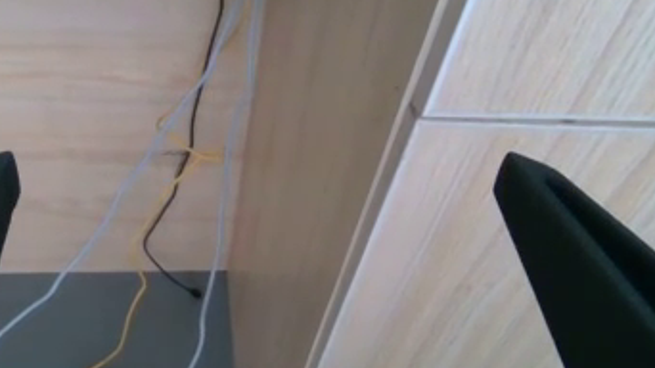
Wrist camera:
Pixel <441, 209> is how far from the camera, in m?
The depth is 0.447m.
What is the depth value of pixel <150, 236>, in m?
It's roughly 1.172m from the lens.
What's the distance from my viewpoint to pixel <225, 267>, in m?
Pixel <225, 267> sits about 1.268m away.
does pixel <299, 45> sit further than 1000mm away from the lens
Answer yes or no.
no
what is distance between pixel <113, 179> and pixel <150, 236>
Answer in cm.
I get 16.0cm.
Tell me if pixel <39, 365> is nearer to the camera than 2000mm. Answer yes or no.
yes
